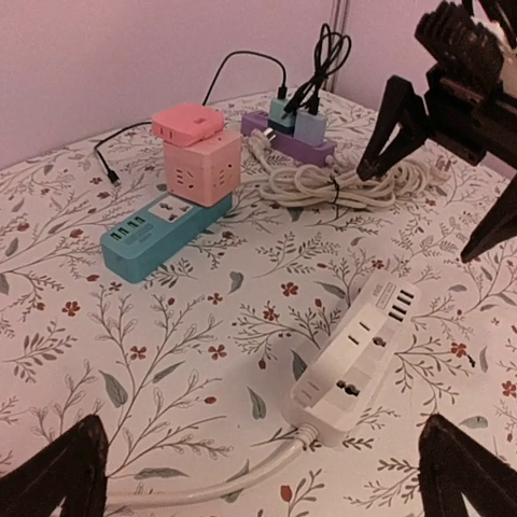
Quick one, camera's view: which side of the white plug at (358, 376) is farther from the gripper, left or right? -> right
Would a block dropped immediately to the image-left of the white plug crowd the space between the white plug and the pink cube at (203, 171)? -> yes
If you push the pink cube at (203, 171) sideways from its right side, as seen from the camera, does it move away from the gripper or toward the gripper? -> away from the gripper
